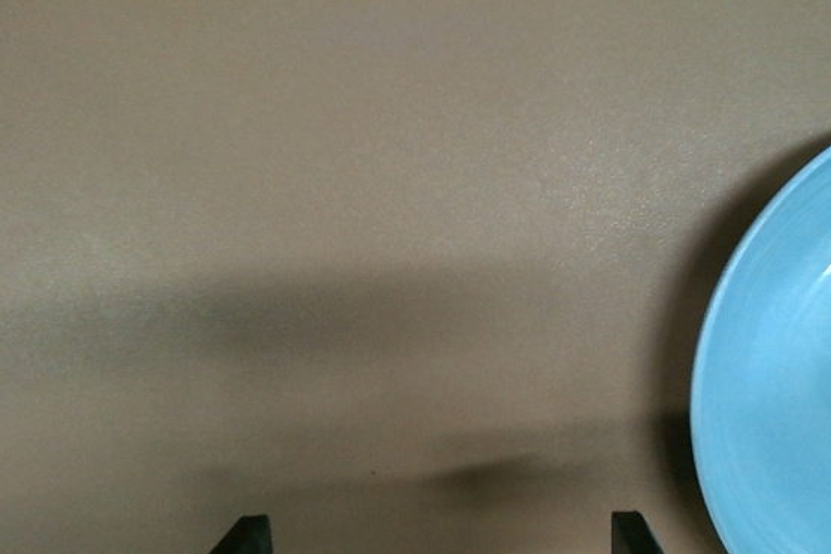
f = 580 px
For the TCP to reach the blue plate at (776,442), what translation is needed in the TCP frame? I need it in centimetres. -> 11.6 to the right, 0.8 up and 4.0 forward
